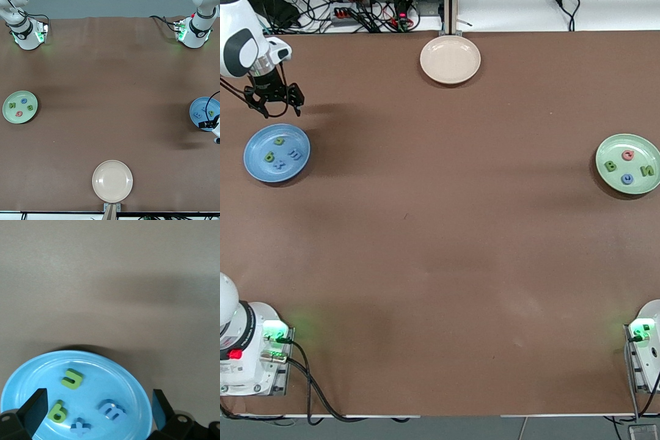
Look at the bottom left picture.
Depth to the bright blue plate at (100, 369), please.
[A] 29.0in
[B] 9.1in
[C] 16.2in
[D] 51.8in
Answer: B
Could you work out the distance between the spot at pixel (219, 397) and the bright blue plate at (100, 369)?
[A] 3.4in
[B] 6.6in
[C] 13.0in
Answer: B
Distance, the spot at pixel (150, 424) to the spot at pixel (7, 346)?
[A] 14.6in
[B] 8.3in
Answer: B
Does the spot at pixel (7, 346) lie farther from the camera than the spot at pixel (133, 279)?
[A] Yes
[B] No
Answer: A
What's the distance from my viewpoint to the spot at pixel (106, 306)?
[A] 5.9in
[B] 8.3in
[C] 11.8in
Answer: B
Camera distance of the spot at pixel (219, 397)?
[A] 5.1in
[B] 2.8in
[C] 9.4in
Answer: C
